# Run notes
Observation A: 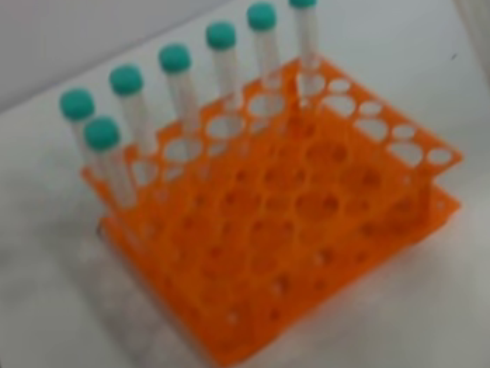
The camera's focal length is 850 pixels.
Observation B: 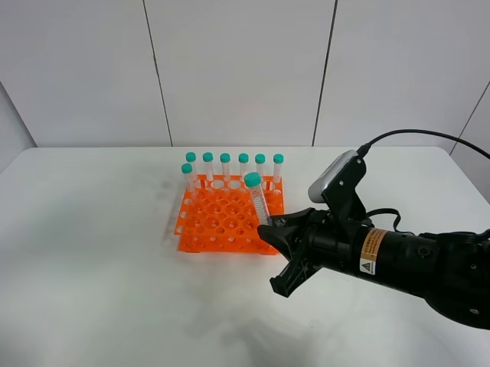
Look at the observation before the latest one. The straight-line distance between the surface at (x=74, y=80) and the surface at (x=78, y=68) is 0.013 m.
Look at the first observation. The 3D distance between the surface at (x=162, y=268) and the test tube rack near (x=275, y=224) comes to 0.075 m.
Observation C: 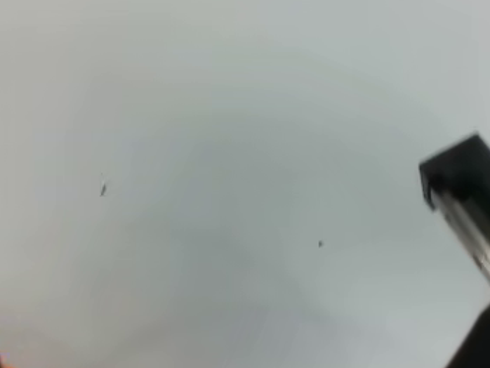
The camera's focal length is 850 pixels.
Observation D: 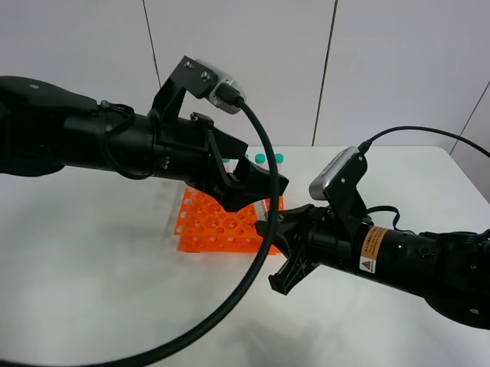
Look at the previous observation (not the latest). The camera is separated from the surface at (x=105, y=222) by 0.396 m.
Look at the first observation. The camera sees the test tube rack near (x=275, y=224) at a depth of 0.525 m.
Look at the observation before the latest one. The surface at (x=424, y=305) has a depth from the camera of 0.377 m.
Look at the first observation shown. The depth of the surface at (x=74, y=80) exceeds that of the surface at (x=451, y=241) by 0.223 m.
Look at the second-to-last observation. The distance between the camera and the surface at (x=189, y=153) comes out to 0.426 m.
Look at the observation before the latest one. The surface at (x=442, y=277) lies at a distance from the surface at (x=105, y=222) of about 0.156 m.
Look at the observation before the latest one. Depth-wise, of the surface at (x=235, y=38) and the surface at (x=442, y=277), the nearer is the surface at (x=442, y=277).
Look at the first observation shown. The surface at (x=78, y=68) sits 0.782 m from the camera.
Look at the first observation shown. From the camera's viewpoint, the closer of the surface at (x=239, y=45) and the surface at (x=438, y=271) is the surface at (x=438, y=271).
